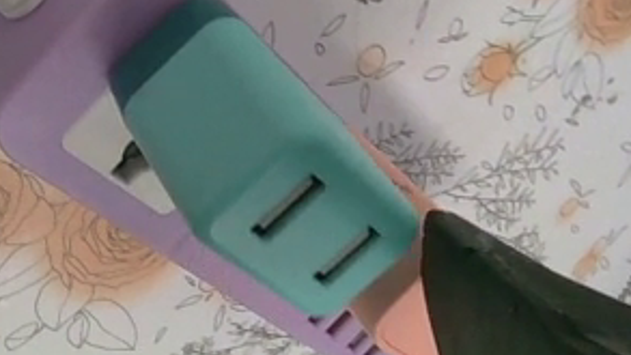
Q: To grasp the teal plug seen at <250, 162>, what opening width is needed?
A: 2.7 centimeters.
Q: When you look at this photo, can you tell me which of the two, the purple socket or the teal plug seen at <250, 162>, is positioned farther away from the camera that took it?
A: The purple socket.
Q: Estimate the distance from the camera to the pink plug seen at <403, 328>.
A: 15.8 centimeters.
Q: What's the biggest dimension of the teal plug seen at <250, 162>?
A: 5.7 centimeters.
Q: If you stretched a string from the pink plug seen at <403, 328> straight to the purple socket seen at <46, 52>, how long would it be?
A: 8.3 centimeters.
